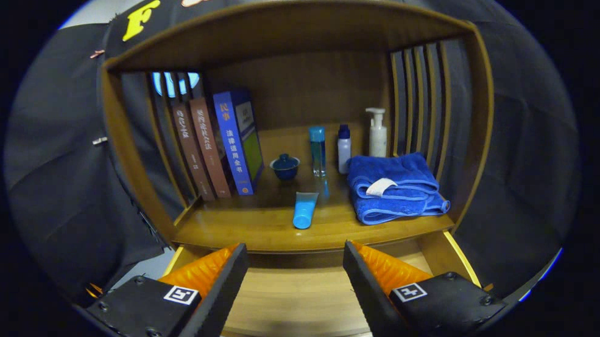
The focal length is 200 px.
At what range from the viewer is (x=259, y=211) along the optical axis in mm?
395

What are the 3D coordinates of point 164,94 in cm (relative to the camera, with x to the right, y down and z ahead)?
(-28.8, -18.2, 32.6)

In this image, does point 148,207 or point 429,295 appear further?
point 148,207

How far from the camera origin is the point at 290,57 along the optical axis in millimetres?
458

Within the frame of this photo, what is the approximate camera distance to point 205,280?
8.5 cm

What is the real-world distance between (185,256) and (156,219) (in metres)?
0.104

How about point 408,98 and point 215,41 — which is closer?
point 215,41

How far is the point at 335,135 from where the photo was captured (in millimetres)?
561

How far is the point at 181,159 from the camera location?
0.392m

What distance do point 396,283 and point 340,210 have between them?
0.292 metres

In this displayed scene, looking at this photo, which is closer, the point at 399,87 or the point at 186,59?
the point at 186,59

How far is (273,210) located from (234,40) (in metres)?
0.382

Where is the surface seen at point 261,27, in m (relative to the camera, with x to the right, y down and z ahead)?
(-0.057, -0.247, 0.225)

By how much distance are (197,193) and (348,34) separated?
20.55 inches

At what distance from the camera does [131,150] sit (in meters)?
0.234

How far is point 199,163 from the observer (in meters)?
0.398

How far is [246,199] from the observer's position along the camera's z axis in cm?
43.9
